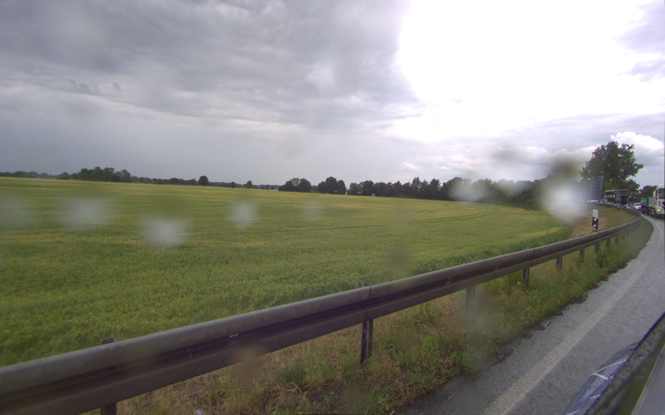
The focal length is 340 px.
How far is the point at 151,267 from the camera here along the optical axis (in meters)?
10.7

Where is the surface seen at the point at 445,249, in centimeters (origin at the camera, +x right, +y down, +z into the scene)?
(585, 219, 1708)

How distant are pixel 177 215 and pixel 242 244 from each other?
16760 mm

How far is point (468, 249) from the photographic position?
1682 centimetres

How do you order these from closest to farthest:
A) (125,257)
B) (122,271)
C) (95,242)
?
(122,271) < (125,257) < (95,242)

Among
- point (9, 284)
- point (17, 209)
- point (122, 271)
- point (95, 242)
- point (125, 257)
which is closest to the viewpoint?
point (9, 284)

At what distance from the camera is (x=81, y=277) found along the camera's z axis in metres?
9.26

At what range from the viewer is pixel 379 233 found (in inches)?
946

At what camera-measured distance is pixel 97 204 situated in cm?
3795

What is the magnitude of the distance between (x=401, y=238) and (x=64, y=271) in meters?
16.4

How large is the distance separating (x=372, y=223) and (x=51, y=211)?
26665 millimetres

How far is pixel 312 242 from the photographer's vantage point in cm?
1778

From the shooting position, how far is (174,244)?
48.6 feet

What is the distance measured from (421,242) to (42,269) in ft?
55.9

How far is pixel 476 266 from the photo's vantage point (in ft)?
44.1

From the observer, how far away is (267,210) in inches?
1725

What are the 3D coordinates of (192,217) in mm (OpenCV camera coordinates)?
(-11799, 1135, 29993)

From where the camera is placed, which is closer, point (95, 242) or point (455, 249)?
point (95, 242)

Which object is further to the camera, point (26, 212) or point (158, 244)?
point (26, 212)

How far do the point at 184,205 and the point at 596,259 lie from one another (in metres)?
44.7

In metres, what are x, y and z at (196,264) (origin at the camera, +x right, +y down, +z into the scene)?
(-4.43, 1.97, 11.54)

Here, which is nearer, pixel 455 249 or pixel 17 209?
pixel 455 249

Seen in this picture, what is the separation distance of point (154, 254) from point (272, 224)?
1351cm
